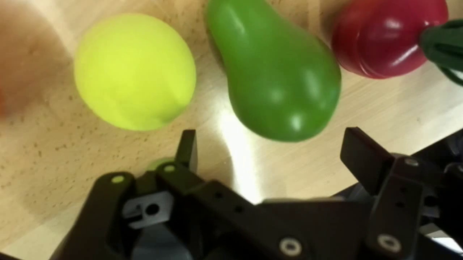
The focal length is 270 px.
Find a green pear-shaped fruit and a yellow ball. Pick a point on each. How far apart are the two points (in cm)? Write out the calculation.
Green pear-shaped fruit: at (282, 67), depth: about 13.2 cm
Yellow ball: at (135, 70), depth: about 11.7 cm
Gap in the image plane: about 6.8 cm
Depth gap = 13.2 - 11.7 = 1.5 cm
Distance = sqrt(gap in the image plane^2 + depth gap^2) = sqrt(6.8^2 + 1.5^2) = 7.0 cm
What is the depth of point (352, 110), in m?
0.223
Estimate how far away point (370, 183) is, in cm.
12.8
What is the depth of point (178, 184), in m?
0.099
